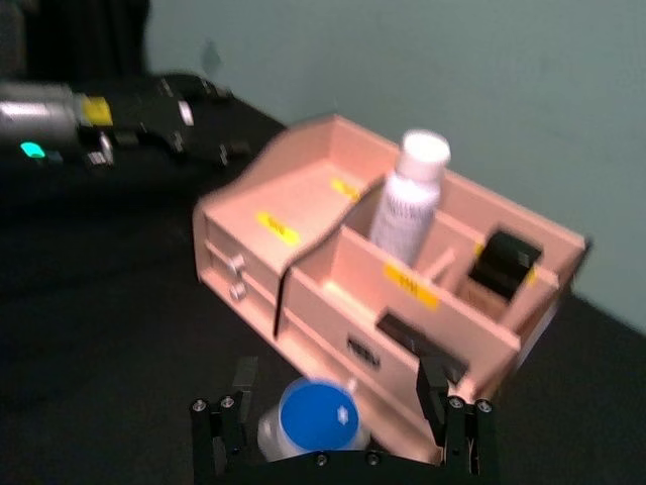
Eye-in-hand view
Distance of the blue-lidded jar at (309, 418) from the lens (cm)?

25.7 cm

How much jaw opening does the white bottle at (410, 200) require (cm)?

4.2 cm

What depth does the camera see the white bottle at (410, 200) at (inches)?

11.4 in

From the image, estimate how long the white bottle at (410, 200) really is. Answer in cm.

9.8 cm

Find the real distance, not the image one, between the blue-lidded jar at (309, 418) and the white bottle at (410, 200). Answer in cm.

16.5 cm

